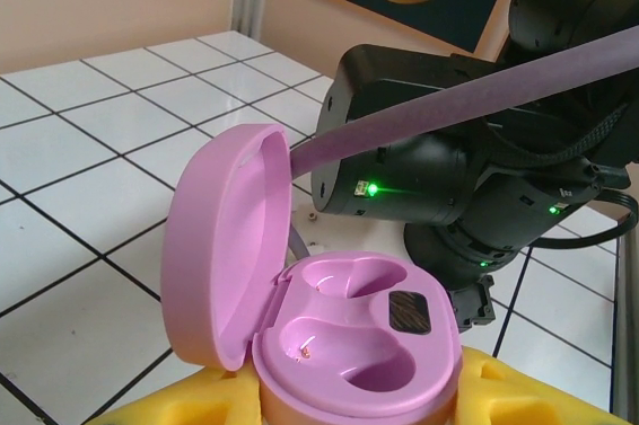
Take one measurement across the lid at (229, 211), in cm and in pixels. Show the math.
True size ~ 4.1 cm
Opposite edges: (209, 366), (241, 126)
Size in the image = sqrt((241 - 209)**2 + (366 - 126)**2) = 242 px
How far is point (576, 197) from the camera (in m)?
0.19
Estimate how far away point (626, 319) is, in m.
0.46
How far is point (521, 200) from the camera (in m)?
0.20
